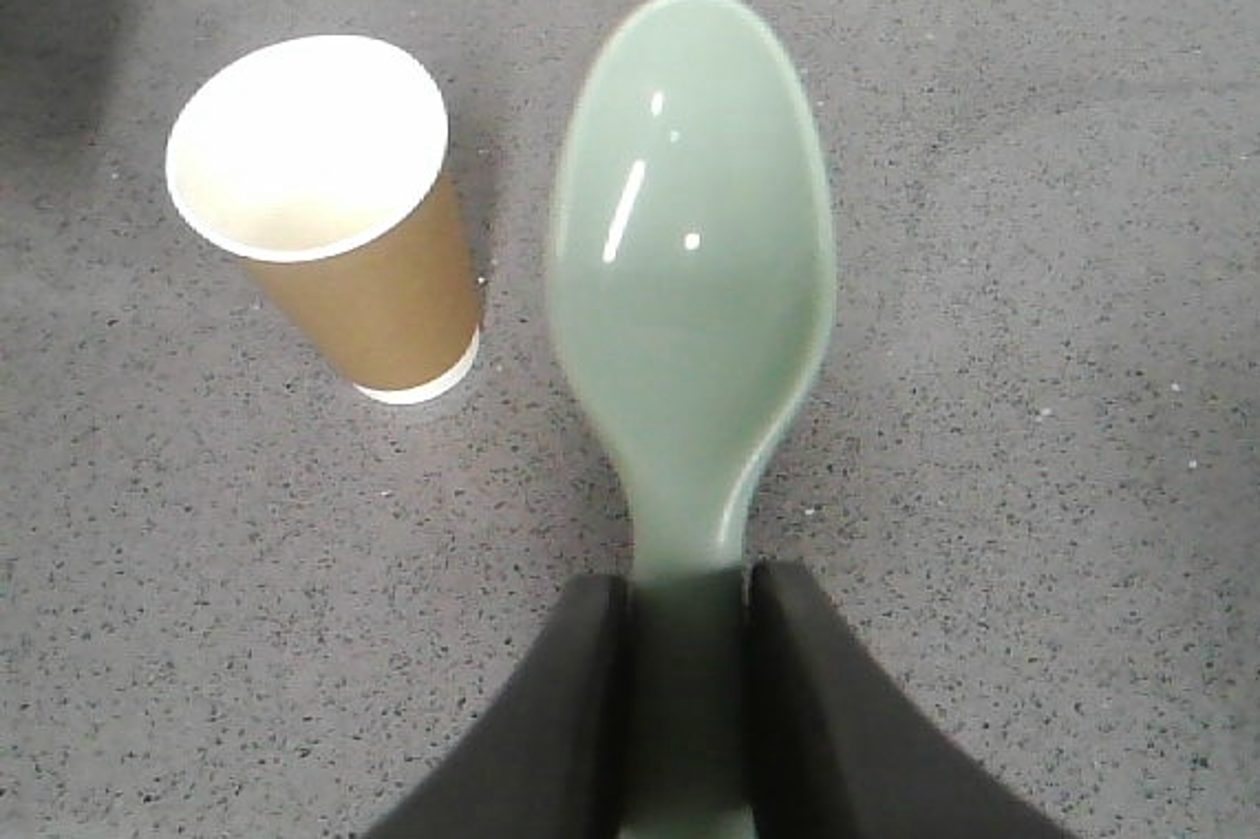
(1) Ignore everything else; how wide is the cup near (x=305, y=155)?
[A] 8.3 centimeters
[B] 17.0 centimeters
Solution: A
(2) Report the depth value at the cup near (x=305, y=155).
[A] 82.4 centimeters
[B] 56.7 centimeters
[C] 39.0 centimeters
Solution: C
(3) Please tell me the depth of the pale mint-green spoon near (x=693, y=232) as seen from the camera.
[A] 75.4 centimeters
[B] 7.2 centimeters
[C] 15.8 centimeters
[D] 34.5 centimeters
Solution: C
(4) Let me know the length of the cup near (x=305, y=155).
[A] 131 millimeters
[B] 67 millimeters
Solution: A
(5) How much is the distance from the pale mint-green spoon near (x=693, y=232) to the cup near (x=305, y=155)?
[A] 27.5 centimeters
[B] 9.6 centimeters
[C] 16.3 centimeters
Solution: A
